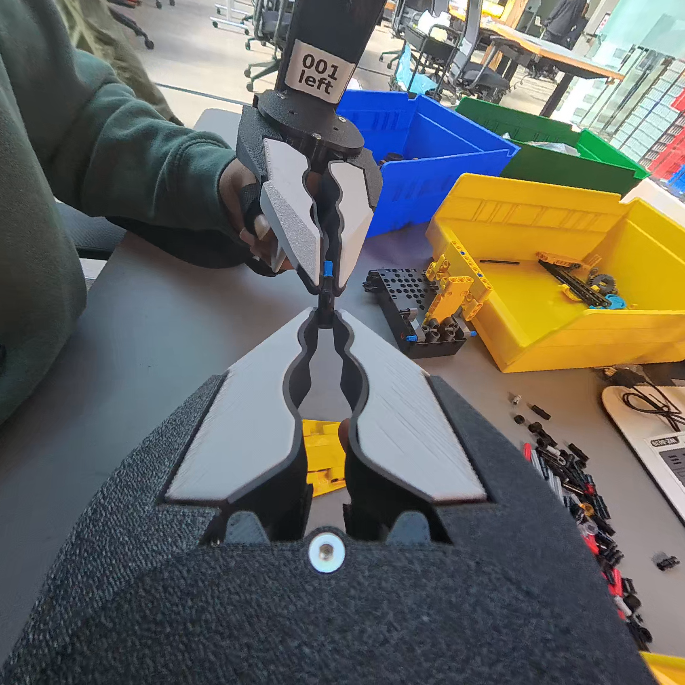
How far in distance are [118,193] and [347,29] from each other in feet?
0.798

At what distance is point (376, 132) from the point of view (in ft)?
1.820

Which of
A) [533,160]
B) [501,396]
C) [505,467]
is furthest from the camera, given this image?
[533,160]

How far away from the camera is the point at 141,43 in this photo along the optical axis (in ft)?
9.317

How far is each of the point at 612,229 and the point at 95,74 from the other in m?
0.635

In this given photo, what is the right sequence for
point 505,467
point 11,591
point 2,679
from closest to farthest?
point 2,679
point 505,467
point 11,591

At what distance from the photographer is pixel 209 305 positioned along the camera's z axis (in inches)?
11.65

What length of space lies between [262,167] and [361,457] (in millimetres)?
158

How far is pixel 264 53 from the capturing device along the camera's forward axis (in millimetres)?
3434

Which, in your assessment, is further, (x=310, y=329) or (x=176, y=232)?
(x=176, y=232)

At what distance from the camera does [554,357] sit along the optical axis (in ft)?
1.018

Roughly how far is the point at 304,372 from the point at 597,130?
6306mm

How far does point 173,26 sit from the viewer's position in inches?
131.53

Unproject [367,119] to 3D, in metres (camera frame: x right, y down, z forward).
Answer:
(0.039, -0.359, 0.527)

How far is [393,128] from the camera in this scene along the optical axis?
0.570 meters

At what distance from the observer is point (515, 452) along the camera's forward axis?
0.244ft

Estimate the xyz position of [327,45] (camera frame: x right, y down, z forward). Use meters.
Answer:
(-0.010, -0.177, 0.194)

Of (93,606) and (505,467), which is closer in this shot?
(93,606)

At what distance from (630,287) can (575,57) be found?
3.198 metres

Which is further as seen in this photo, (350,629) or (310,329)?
(310,329)

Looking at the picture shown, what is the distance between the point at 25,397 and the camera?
0.189 m

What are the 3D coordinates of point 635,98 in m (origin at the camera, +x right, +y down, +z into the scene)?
(3.585, -2.993, 4.141)

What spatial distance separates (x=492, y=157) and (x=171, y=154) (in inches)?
15.77
